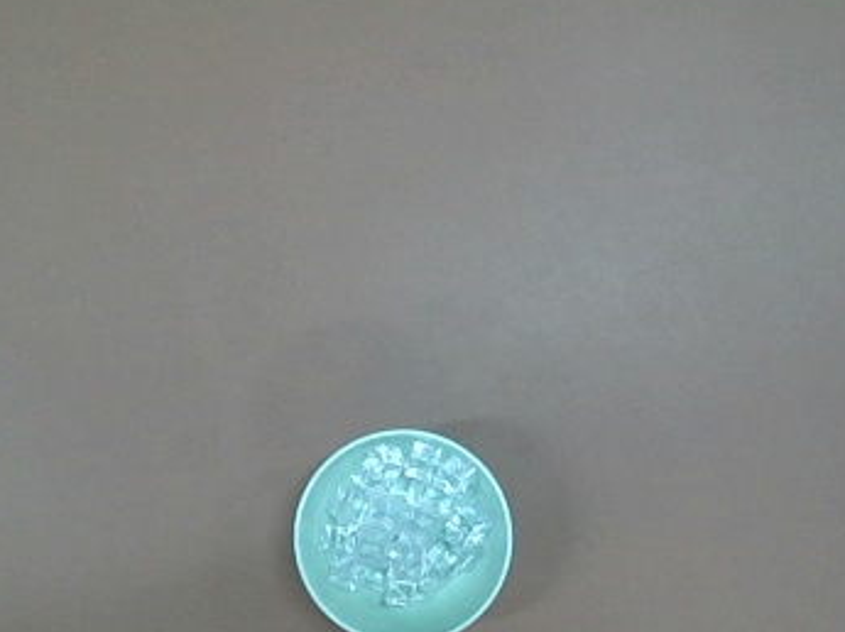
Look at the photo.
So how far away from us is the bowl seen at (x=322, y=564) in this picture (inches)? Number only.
23.7
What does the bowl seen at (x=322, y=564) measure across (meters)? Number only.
0.137
